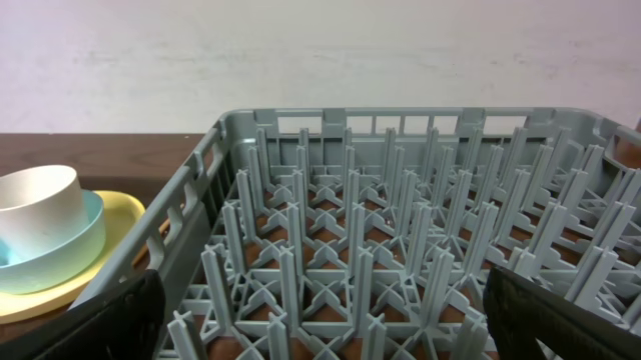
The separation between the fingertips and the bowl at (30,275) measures 313 millimetres.
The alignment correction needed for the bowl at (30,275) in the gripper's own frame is 249 millimetres left and 121 millimetres down.
